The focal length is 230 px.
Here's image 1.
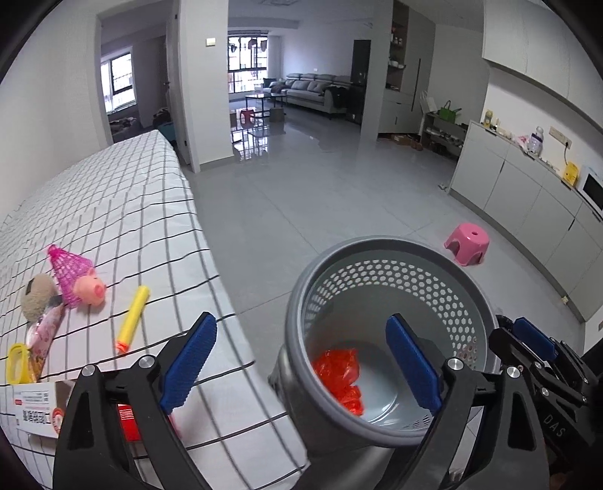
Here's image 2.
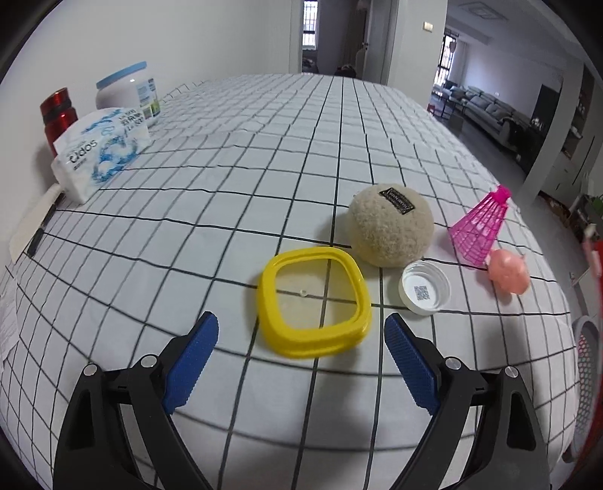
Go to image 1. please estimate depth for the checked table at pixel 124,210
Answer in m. 0.30 meters
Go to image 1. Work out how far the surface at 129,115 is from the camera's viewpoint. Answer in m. 3.52 meters
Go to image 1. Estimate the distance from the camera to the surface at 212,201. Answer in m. 1.66 meters
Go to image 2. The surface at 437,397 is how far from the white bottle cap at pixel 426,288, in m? 0.11 meters
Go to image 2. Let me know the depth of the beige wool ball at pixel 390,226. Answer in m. 0.14 meters
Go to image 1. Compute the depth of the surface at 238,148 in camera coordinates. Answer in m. 2.52 meters
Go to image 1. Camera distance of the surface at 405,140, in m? 3.03 meters
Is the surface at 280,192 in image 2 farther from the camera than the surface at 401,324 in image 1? yes
